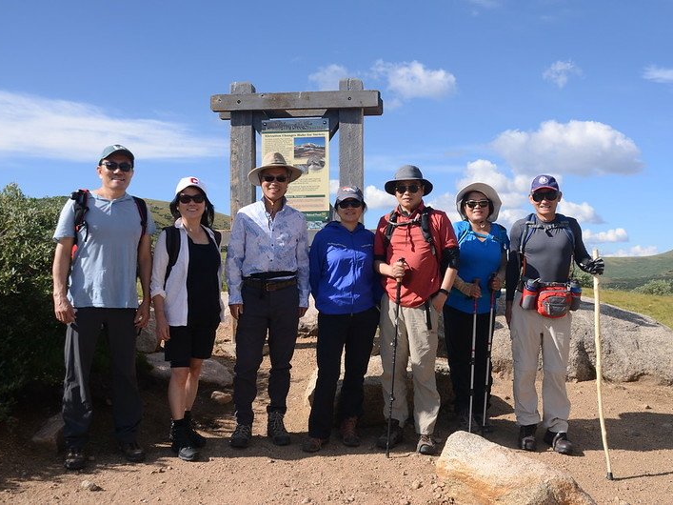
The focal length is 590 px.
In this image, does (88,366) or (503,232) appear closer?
(88,366)

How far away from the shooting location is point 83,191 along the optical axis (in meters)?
5.50

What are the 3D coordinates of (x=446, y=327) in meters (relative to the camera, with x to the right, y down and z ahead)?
(1.29, 0.87, 6.86)

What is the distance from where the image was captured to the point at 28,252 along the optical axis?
247 inches

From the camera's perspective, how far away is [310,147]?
9304 mm

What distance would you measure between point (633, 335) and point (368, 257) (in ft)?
18.7

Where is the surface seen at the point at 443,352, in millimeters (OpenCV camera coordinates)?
(1729, 1612, 9549)

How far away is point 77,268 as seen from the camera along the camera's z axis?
551 centimetres

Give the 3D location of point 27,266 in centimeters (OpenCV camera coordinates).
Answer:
(-324, 14, 629)

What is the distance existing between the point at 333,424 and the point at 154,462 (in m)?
2.03

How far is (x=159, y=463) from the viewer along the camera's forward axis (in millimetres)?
5773

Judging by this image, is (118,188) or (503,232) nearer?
(118,188)

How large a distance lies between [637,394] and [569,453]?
3056mm

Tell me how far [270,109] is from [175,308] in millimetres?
4697

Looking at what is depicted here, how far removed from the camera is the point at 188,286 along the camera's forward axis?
5789mm

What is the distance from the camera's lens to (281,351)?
6.13 metres

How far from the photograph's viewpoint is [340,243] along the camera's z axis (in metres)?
6.07

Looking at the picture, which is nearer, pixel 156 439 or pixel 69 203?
pixel 69 203

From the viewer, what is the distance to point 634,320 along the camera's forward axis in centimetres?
988

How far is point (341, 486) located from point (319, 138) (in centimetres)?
555

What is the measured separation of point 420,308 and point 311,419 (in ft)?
5.42
